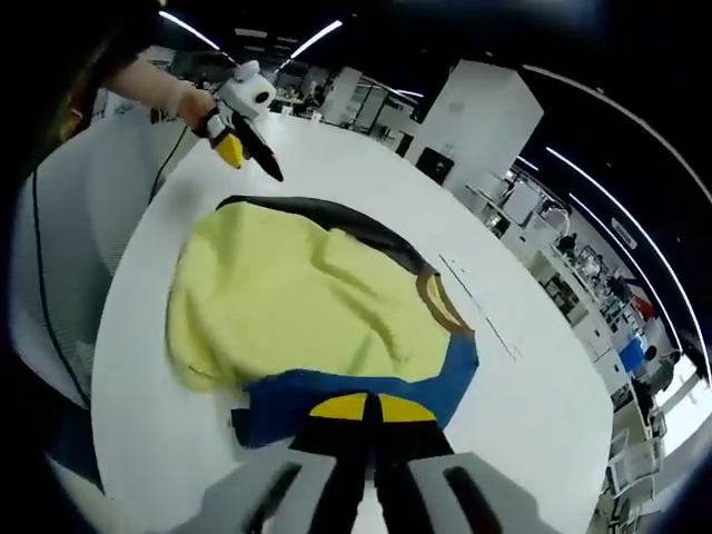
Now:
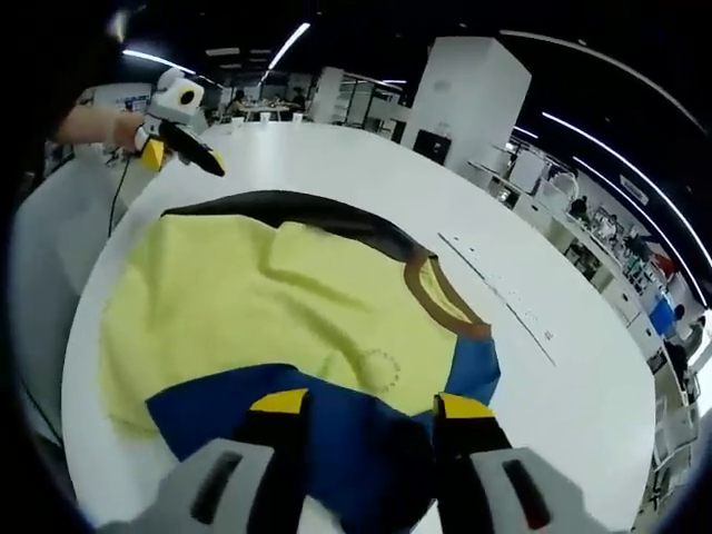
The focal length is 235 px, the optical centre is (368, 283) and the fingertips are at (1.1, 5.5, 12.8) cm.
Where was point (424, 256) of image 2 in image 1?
[430, 272]
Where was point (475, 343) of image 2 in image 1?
[463, 341]
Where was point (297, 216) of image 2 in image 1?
[341, 225]
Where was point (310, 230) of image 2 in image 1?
[351, 238]
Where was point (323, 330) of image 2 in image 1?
[360, 316]
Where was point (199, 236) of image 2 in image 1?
[268, 226]
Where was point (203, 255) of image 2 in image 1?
[270, 242]
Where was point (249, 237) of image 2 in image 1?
[307, 235]
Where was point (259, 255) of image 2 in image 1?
[313, 251]
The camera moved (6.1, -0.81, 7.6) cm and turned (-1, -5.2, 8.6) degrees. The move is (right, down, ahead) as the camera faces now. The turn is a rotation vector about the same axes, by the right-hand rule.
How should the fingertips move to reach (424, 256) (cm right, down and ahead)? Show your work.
Match in image 1: (430, 272)
Lens distortion: small
With the camera's turn undone = (430, 272) rotated by (1, 5.2, -8.6) degrees = (451, 256)
Shift in x = 451 - 424 = 27 px
Pixels from centre = 451 - 368 = 83 px
Depth = (focal length * move right - pixels from centre * move ahead) / shift = (235 * 6.1 - 83 * 7.6) / 27 = (1433.5 - 630.8) / 27 = 802.7 / 27 = 29.7 cm
Right of the camera: about 7.2 cm
Down from the camera: about -3.5 cm
From the fingertips = (right, down, depth) - fingertips = (7.2, -3.5, 29.7) - (1.1, 5.5, 12.8) = (6.1, -9.0, 16.9) cm
Would the fingertips close on that exact spot? no
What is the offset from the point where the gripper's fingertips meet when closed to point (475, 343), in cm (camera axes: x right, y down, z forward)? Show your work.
Match in image 1: (463, 341)
Lens distortion: small
With the camera's turn undone = (463, 341) rotated by (1, 5.2, -8.6) degrees = (496, 322)
Shift in x = 496 - 475 = 21 px
Pixels from centre = 496 - 368 = 128 px
Depth = (focal length * move right - pixels from centre * move ahead) / shift = (235 * 6.1 - 128 * 7.6) / 21 = (1433.5 - 972.8) / 21 = 460.7 / 21 = 21.9 cm
Right of the camera: about 10.9 cm
Down from the camera: about 6.1 cm
From the fingertips = (right, down, depth) - fingertips = (10.9, 6.1, 21.9) - (1.1, 5.5, 12.8) = (9.8, 0.6, 9.1) cm
Would the fingertips close on that exact spot? no
